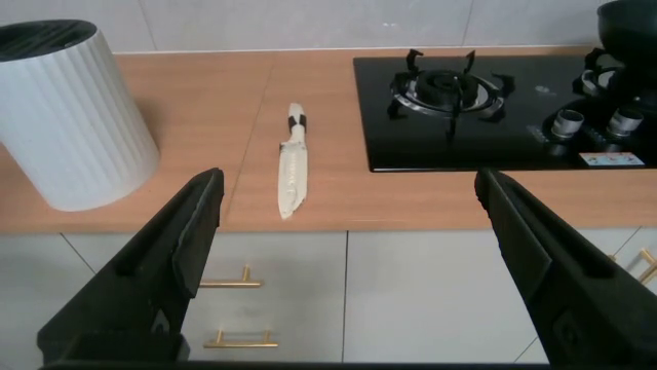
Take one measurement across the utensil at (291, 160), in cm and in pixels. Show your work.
Real size ≈ 4.1 cm
Edge pixels: (279, 160), (306, 162)
Apparent size = √((306 − 279)² + (162 − 160)²) = 27 px
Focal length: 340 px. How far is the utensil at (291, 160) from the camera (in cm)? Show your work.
Distance from the camera = focal length × real size / apparent size = 340 × 4.1 / 27 = 51.6 cm
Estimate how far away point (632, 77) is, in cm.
64.5
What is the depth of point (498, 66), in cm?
76.3
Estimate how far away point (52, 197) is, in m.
0.41
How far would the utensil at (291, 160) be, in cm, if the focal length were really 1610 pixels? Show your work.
Distance from the camera = focal length × real size / apparent size = 1610 × 4.1 / 27 = 244.5 cm
